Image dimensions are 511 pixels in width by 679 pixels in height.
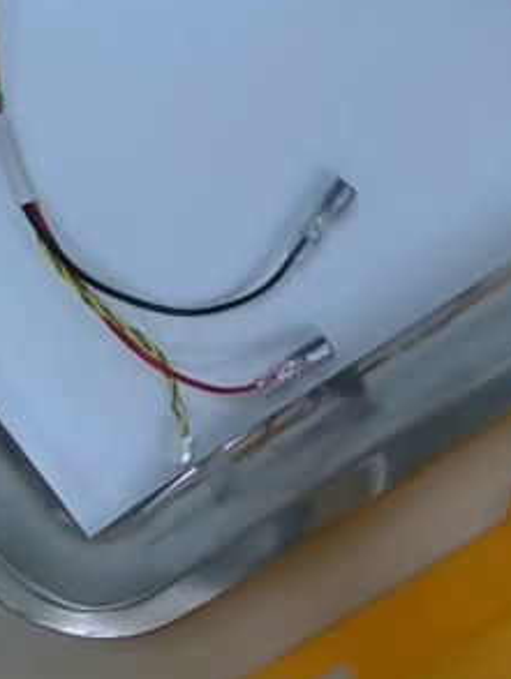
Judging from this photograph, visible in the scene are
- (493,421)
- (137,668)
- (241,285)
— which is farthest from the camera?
(137,668)

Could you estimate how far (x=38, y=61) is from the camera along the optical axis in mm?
224

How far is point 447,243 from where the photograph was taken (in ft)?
0.77

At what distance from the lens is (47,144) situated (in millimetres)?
230

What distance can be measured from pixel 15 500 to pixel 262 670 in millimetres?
93

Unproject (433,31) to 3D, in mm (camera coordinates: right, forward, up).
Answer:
(42, 220, 74)

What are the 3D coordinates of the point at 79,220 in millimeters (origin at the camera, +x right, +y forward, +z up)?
(-46, 236, 31)

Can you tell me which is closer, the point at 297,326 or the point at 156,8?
the point at 156,8

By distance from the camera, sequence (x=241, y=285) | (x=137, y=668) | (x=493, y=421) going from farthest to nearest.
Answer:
(x=137, y=668)
(x=241, y=285)
(x=493, y=421)

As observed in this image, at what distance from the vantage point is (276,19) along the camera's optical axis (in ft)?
0.72

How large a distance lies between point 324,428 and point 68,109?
0.344ft

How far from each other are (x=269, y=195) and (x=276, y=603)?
120 millimetres

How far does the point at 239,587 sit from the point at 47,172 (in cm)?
13.1

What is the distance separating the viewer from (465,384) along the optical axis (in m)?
0.22

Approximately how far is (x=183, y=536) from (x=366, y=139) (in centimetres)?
11.4

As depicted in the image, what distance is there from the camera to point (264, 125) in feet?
0.75

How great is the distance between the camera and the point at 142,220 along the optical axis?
23.5 centimetres

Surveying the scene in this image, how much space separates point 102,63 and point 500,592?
158 mm

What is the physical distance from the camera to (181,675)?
27.8 cm

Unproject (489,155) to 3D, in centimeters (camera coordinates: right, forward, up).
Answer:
(5.7, 22.8, 4.5)

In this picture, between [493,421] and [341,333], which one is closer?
[493,421]

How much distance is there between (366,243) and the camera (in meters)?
0.23

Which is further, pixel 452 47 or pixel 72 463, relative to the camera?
pixel 72 463
